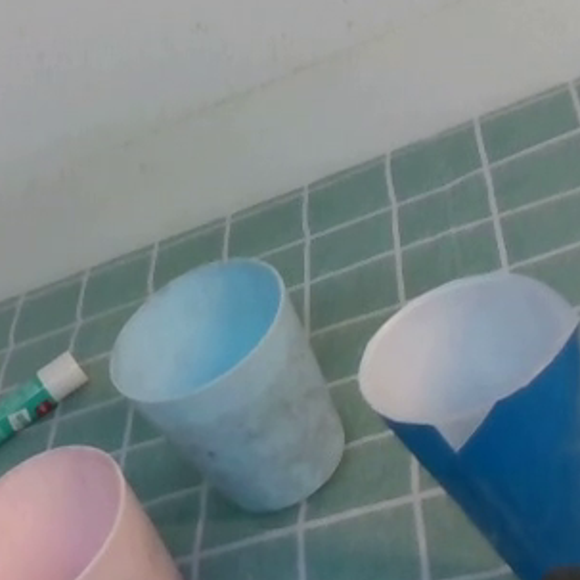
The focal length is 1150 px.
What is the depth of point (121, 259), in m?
0.720
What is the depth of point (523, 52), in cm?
60.5
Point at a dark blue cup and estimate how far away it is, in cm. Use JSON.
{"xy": [504, 427], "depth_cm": 29.9}
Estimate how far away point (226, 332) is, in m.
0.501
